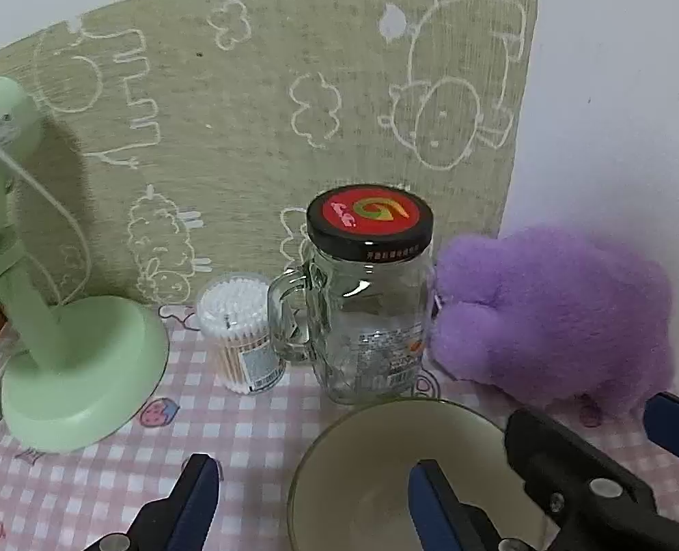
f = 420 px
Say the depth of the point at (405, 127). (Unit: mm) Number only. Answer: 284
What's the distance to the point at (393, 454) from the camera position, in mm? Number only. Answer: 211
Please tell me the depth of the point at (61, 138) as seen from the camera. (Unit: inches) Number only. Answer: 11.2
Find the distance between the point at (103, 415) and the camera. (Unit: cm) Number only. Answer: 26.8
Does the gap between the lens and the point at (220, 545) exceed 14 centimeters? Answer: yes
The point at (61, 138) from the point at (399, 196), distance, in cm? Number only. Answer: 27.6
